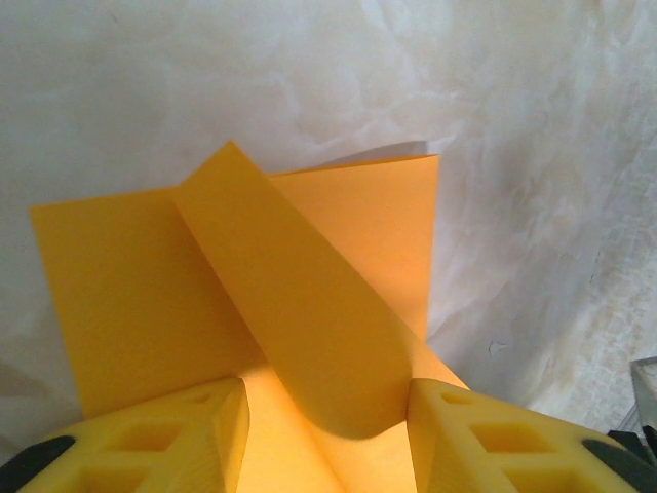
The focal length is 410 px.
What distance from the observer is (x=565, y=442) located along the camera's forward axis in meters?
0.063

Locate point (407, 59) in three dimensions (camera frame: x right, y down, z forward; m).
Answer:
(0.022, -0.050, 0.104)

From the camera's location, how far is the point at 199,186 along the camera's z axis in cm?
7.4

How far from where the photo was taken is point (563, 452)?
60 millimetres

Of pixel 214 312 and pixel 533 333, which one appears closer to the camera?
pixel 214 312

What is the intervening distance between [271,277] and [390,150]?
5.2cm

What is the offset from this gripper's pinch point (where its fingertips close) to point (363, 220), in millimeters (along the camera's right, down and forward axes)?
(10, -42, 11)

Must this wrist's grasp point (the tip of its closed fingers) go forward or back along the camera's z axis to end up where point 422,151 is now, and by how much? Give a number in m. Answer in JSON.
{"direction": "forward", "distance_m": 0.023}

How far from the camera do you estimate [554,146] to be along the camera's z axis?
0.172 m

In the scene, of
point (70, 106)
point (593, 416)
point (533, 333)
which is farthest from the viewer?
point (593, 416)

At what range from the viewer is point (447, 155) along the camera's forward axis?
0.408ft

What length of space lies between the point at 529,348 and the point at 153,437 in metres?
0.191

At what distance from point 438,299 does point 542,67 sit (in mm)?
96

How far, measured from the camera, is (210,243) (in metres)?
0.074

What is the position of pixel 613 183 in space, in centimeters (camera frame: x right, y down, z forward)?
(17.0, -3.9, 23.3)

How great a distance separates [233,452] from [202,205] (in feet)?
0.172

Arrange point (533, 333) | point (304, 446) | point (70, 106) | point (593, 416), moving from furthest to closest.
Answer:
point (593, 416) > point (533, 333) > point (304, 446) > point (70, 106)

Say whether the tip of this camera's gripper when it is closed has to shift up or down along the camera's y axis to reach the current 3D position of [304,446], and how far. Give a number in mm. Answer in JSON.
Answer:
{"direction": "down", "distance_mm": 18}

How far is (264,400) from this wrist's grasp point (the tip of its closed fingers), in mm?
15

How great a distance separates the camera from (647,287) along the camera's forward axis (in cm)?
35.6

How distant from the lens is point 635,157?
0.249 metres

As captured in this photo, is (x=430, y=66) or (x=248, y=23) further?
(x=430, y=66)

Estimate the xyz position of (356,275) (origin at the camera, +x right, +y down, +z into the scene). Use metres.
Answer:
(0.007, 0.005, 0.085)

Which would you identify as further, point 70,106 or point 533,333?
point 533,333

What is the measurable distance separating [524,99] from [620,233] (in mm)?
177

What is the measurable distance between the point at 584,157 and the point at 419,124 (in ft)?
0.431

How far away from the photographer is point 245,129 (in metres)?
0.080
